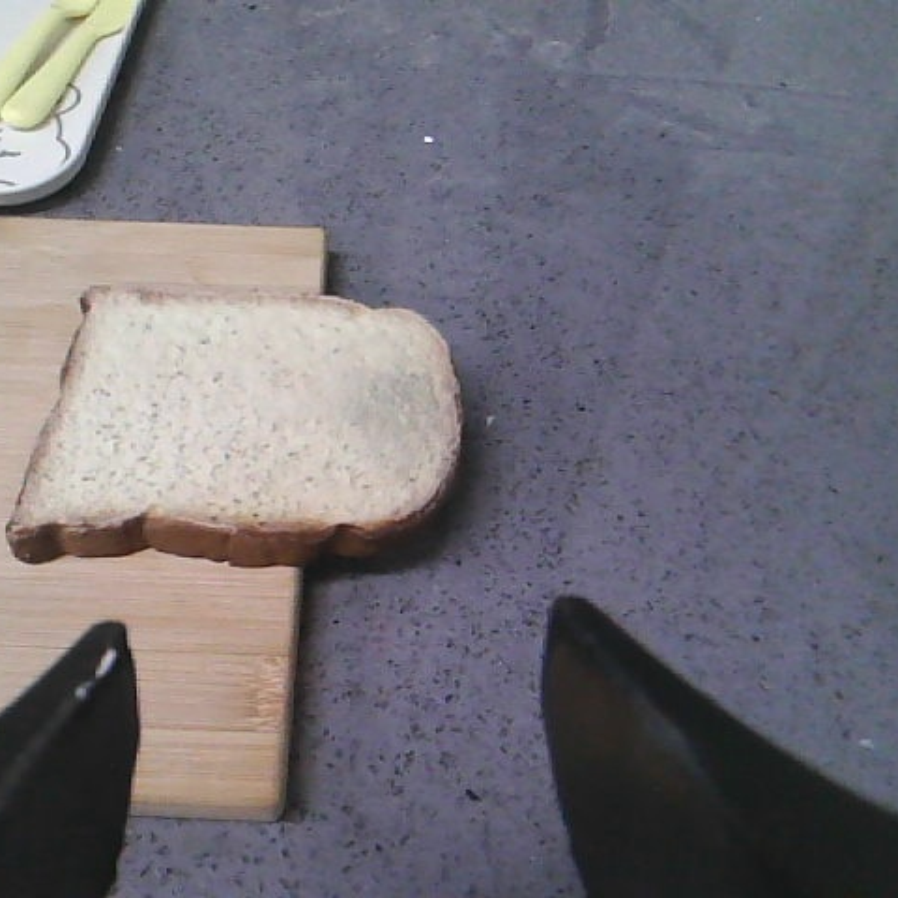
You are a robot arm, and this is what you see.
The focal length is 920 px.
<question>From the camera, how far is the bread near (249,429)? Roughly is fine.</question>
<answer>30 cm</answer>
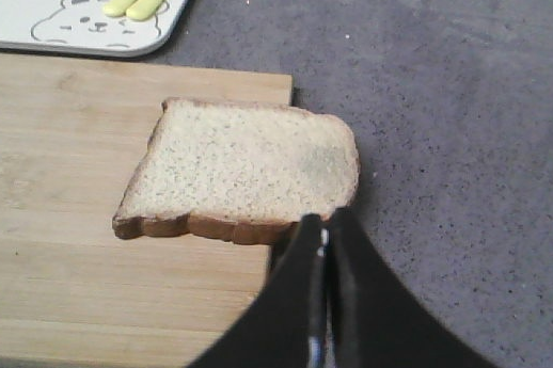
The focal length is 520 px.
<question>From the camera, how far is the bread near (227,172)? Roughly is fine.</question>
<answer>33 cm</answer>
